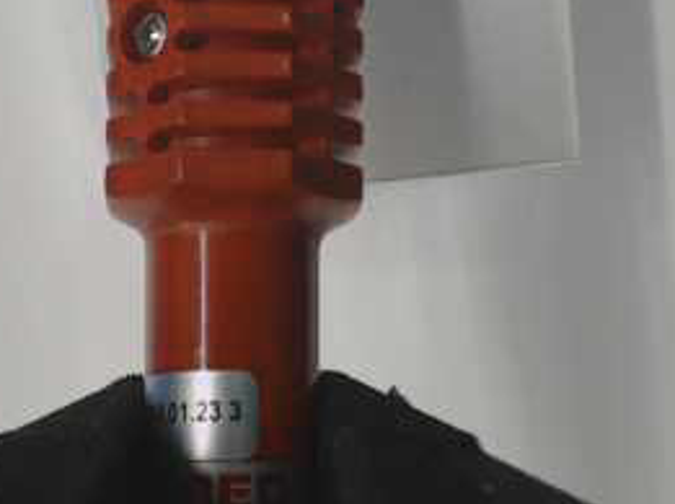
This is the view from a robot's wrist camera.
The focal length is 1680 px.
Give me the range from the camera to the spot at pixel (314, 197). Measure in cm.
approx. 15.5 centimeters
The spot at pixel (303, 151) vs the spot at pixel (407, 479): is the first one farther from the camera? Yes or no?
yes
dist the spot at pixel (303, 151) to the spot at pixel (316, 357) in cm?
approx. 1.9 centimeters
Guess how far the spot at pixel (156, 55) is from the lens. Measure in cm.
approx. 15.5 centimeters
Camera distance of the spot at pixel (316, 357) in cm?
approx. 15.7 centimeters
What's the straight distance from the spot at pixel (407, 479) over to the spot at pixel (482, 417) in cm?
approx. 10.6 centimeters
